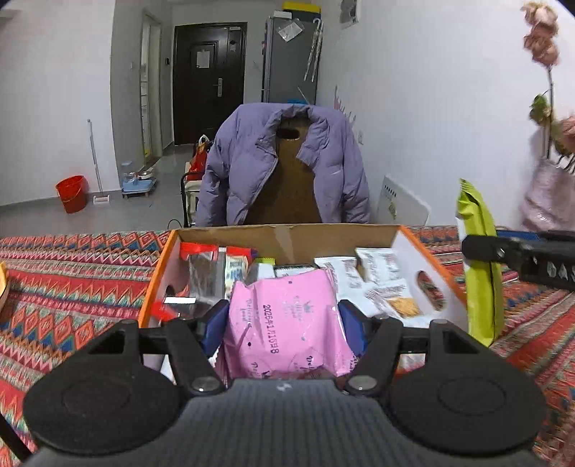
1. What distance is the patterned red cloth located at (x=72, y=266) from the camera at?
33.5cm.
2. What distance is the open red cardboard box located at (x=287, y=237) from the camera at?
36.1cm.
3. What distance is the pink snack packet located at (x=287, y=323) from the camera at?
12.8cm.
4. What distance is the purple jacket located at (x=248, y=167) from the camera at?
97.7cm.
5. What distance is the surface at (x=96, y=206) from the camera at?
211.5cm.
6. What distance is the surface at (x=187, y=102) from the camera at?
376.7cm.
